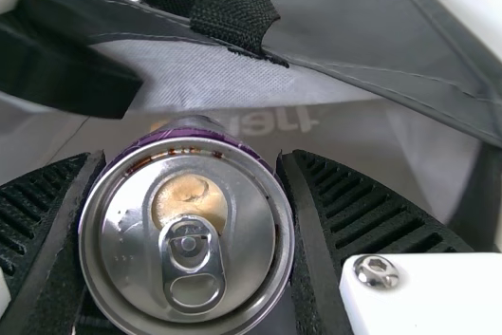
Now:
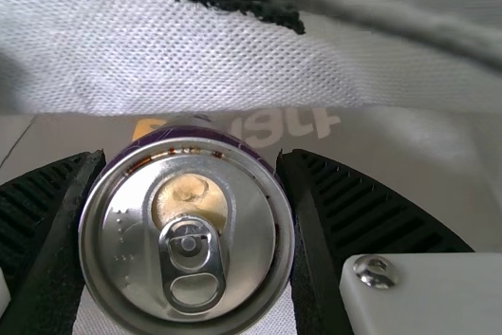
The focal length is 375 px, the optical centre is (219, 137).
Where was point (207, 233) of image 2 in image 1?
moved
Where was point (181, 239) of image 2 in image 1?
moved
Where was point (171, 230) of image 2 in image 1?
moved
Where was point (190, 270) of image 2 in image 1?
moved
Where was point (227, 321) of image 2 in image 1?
on the gripper
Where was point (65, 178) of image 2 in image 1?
on the gripper
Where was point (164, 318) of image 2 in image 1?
moved
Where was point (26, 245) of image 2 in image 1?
on the gripper
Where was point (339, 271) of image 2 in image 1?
on the gripper
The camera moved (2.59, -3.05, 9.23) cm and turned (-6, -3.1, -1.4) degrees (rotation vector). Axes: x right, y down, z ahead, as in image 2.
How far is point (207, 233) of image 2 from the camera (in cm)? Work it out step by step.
Match in image 1: it moved, so can't triangulate
Estimated depth ≈ 9.1 cm
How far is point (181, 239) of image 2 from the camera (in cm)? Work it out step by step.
Match in image 1: it moved, so can't triangulate
Estimated depth ≈ 9.1 cm
